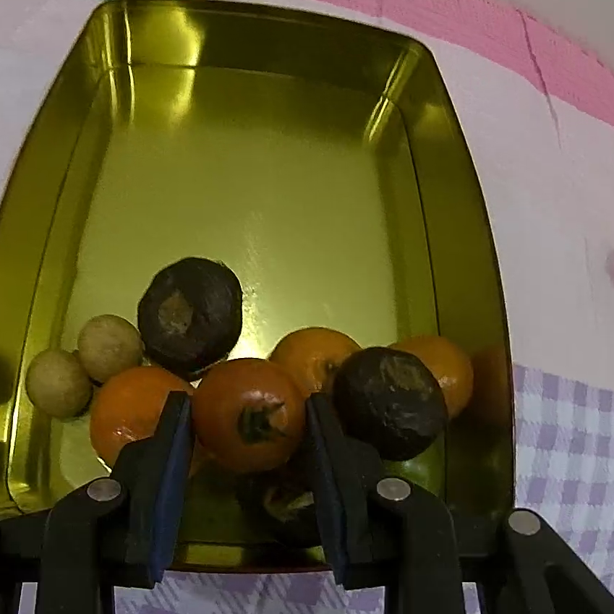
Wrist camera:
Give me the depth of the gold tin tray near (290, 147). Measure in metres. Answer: roughly 0.216 metres
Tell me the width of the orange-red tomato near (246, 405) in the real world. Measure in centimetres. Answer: roughly 2.8 centimetres
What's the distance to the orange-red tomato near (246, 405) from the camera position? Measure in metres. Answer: roughly 0.105 metres
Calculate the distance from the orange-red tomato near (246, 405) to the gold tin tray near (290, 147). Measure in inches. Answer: roughly 5.9 inches
